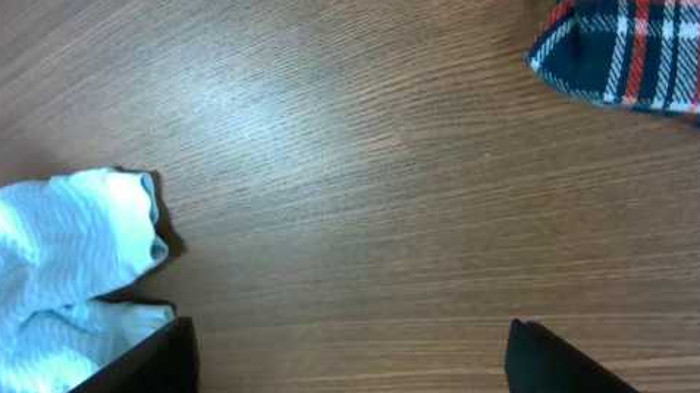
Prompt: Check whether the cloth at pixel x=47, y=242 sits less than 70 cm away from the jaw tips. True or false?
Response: True.

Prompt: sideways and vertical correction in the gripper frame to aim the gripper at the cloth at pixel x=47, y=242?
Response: 22.5 cm left, then 11.6 cm down.

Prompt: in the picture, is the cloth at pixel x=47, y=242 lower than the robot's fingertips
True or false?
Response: False.

